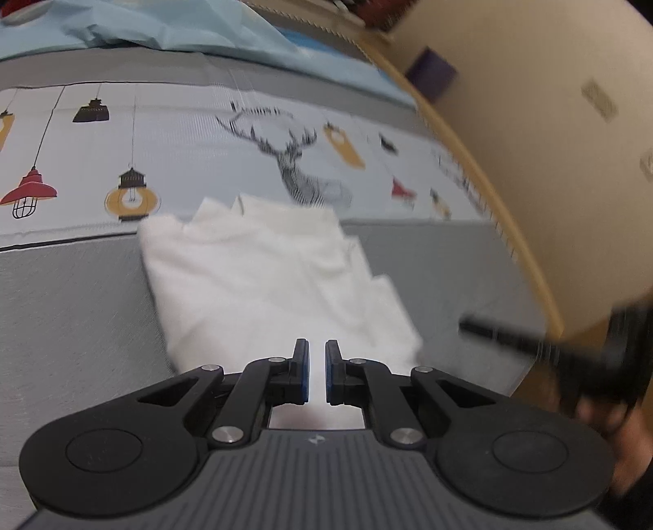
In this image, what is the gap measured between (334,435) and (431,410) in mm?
32

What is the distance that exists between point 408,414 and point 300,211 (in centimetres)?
33.2

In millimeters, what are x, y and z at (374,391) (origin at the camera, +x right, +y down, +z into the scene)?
(16, 34, 81)

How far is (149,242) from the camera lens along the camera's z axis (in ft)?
0.749

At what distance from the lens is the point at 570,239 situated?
877 millimetres

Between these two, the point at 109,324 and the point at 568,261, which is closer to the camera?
the point at 109,324

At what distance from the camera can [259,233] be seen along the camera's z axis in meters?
0.282

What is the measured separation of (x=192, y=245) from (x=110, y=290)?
9.0 centimetres

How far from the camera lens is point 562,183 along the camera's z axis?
87.0 centimetres

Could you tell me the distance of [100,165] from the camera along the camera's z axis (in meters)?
0.274

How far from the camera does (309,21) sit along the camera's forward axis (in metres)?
0.994

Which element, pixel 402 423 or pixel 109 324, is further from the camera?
pixel 109 324

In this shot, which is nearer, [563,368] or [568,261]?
[563,368]

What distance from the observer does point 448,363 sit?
40.3 centimetres

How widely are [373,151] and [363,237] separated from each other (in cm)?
26.6

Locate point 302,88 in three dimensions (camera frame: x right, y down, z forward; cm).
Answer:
(-3.7, -42.3, 60.3)

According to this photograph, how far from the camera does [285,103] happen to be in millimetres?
530

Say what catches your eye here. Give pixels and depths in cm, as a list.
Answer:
- small white garment (261, 281): 26.3 cm
